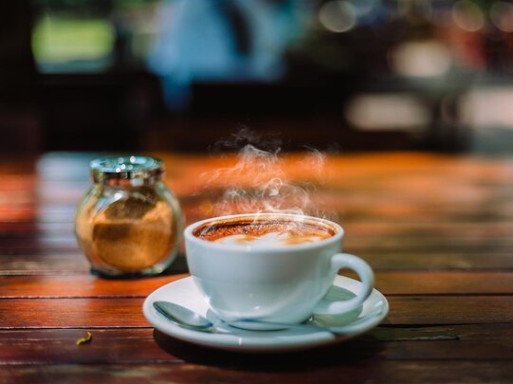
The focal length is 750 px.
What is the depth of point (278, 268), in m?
0.632
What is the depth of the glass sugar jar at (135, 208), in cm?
86.6
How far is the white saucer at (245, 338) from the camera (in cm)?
62.6
